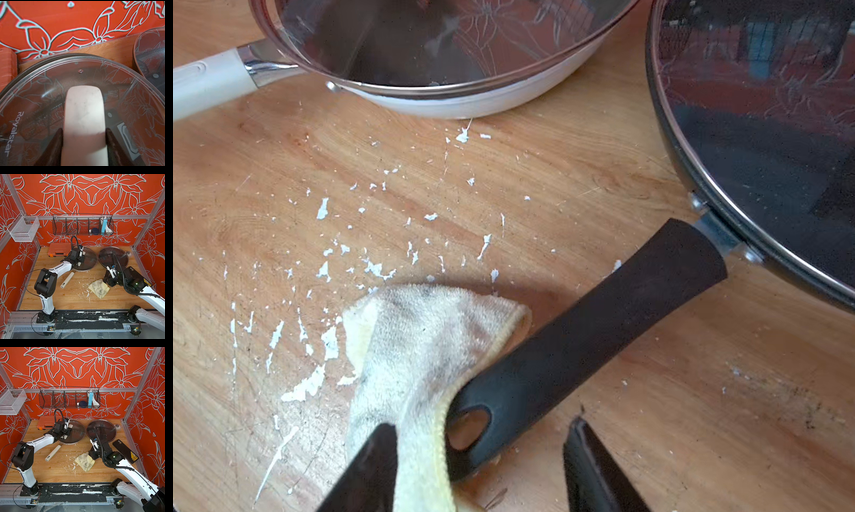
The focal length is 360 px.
1. Figure out whether the cloth at (x=418, y=333) lies left or right of the hand.
Left.
2. What is the separation between the fingertips and the black pan handle at (x=591, y=323)?
8.1 cm.
3. what sideways move puts the gripper in line with the white pan at (x=480, y=103)?
0.4 cm left.
4. how far do the fingers have to go forward to get to the white pan at (x=480, y=103)
21.5 cm.
5. Along the gripper's pointing direction, how far is the fingertip plane from the cloth at (x=418, y=333)?
12.2 cm.
